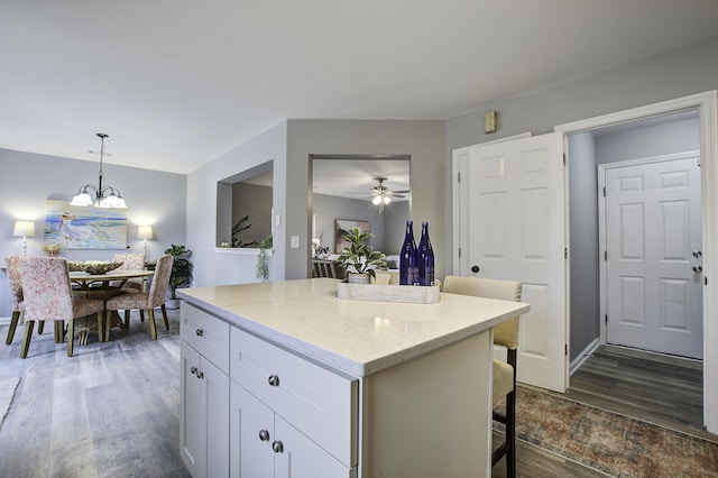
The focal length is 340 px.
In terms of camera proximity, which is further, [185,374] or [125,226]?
[125,226]

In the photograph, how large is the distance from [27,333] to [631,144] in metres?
6.42

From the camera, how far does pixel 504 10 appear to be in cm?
183

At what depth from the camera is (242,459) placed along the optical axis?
1.13 m

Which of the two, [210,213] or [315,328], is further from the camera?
[210,213]

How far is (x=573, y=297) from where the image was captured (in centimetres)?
310

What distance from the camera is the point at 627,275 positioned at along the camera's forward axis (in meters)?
3.67

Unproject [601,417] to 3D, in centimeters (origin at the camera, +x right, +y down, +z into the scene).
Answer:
(157, 116, 217)

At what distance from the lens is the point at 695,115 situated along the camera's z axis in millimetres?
3205

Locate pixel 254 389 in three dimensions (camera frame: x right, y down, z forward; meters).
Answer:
(-0.33, 0.48, 1.07)

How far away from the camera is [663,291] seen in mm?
3455

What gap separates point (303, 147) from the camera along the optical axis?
3477 millimetres

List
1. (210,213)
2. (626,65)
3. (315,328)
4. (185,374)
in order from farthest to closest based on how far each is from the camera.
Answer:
(210,213), (626,65), (185,374), (315,328)

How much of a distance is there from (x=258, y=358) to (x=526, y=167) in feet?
8.37

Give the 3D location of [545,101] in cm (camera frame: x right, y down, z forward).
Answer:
(152, -112, 273)

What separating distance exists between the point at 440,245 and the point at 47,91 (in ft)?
12.1

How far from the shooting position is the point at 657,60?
2.23m

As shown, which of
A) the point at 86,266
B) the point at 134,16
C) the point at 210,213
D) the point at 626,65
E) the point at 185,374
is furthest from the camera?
the point at 210,213

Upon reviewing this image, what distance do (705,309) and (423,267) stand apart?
195cm

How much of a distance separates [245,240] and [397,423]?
574cm

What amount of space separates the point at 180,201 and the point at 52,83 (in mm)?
3476

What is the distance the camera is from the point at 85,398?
238 centimetres

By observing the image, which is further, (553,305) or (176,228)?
(176,228)
